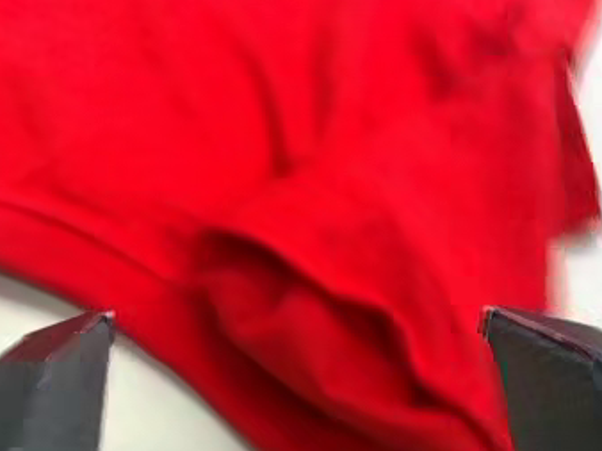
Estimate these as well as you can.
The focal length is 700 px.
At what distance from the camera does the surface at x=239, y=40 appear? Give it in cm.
Around 23 cm.
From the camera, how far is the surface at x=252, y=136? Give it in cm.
Roughly 21 cm from the viewpoint.
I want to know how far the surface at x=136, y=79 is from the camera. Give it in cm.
Maybe 21 cm.
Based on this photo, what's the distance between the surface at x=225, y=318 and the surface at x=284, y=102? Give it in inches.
Approximately 3 in.
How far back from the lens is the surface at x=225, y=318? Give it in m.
The depth is 0.16 m.
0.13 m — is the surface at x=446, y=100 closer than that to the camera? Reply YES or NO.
NO
